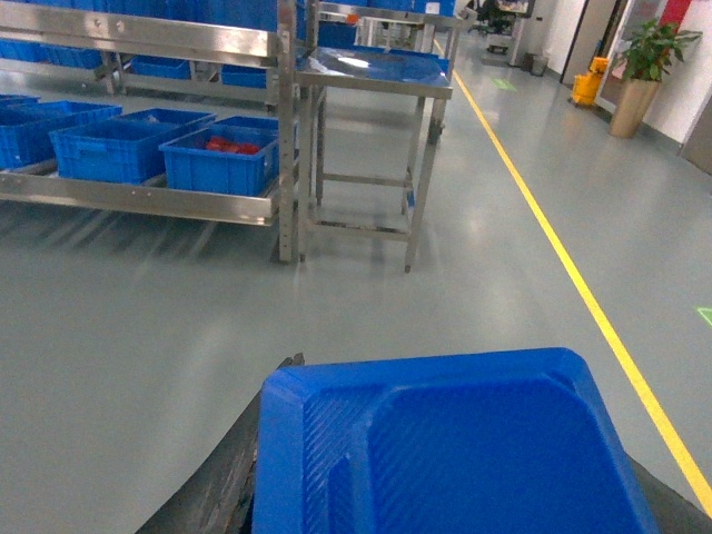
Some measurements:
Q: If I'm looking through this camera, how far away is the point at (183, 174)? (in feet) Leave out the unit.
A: 5.2
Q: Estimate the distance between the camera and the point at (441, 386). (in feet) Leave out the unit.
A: 0.2
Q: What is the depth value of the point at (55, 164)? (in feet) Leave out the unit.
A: 5.6
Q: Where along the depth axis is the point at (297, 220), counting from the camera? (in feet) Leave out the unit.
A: 6.4
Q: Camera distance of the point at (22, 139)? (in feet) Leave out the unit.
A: 5.4
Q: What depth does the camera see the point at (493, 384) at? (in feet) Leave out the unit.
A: 0.2
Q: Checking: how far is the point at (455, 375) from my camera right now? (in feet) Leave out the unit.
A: 0.2
